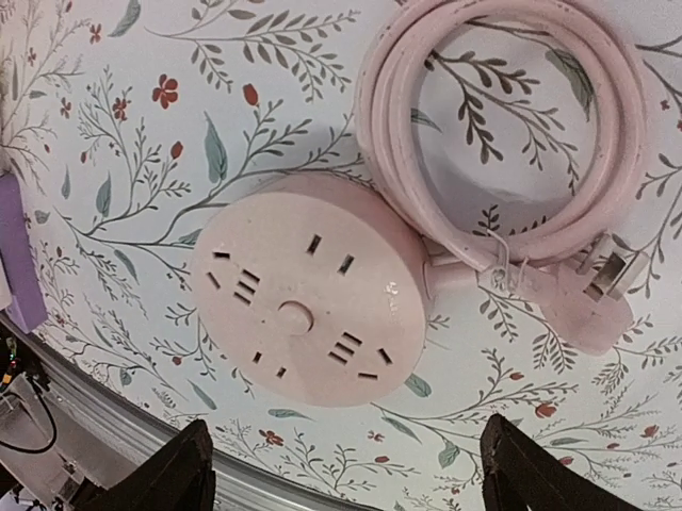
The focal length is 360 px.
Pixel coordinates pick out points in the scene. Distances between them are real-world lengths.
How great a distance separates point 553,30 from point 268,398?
0.238 metres

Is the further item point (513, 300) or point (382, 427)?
point (382, 427)

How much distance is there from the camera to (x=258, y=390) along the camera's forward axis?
0.212m

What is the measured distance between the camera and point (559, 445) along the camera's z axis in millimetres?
165

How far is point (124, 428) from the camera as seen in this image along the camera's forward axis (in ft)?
1.098

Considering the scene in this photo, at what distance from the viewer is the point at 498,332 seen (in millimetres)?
148

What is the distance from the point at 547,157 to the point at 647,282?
0.241 ft

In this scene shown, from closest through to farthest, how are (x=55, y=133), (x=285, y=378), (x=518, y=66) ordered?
(x=518, y=66) < (x=285, y=378) < (x=55, y=133)

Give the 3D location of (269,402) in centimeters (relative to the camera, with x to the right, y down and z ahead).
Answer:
(-4.7, 9.5, 21.5)

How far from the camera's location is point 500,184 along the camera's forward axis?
0.123 metres

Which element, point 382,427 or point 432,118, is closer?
point 432,118

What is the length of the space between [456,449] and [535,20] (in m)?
0.217

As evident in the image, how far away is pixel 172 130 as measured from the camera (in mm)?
153

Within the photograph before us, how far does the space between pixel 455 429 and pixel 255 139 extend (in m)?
0.180

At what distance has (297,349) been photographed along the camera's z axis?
0.476 feet

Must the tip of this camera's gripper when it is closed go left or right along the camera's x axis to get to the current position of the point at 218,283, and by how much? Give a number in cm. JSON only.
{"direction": "left", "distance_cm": 5.2}

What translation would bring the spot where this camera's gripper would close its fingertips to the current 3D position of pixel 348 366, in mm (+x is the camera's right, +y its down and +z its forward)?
(1, -7, 48)

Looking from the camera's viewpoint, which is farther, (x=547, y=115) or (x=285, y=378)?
(x=285, y=378)

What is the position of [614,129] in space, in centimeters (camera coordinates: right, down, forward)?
(9.2, -4.2, 9.5)

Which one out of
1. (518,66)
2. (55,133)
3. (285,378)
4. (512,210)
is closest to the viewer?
(518,66)

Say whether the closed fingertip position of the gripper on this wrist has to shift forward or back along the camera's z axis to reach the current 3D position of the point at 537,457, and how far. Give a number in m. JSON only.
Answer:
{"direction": "back", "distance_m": 0.028}

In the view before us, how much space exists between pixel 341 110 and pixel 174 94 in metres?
0.082

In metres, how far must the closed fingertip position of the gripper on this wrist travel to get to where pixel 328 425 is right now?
0.126

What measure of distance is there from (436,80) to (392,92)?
0.016 metres

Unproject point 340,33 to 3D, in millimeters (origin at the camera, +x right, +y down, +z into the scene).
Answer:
(-1, -80, 116)

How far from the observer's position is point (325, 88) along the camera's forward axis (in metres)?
0.127

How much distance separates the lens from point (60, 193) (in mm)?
200
